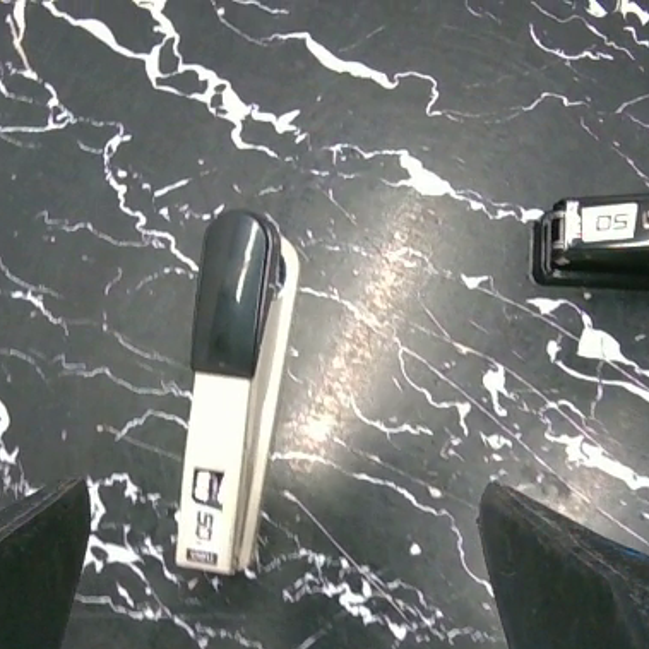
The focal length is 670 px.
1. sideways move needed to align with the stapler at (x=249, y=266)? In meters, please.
0.015 m to the left.
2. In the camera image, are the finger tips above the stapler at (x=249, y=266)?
No.
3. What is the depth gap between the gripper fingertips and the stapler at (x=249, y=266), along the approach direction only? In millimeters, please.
122 mm.
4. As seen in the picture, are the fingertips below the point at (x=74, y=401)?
Yes.
